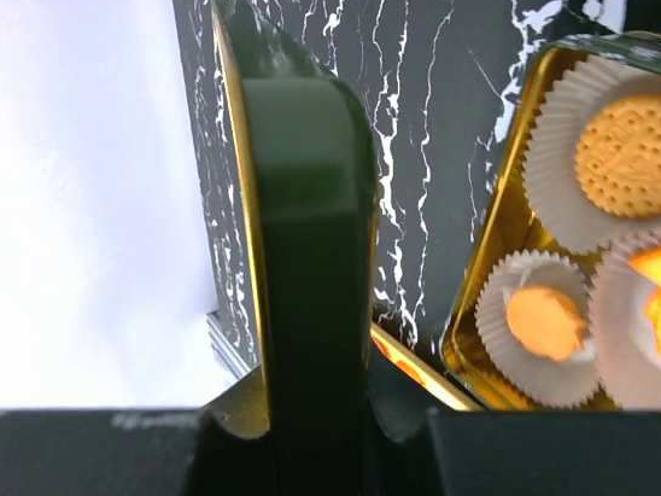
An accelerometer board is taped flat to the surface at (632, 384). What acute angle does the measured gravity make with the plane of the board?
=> 54 degrees.
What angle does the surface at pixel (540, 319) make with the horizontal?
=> 8 degrees.
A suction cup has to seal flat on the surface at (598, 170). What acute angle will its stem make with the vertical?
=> 3 degrees.
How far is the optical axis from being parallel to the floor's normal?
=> 60 degrees.
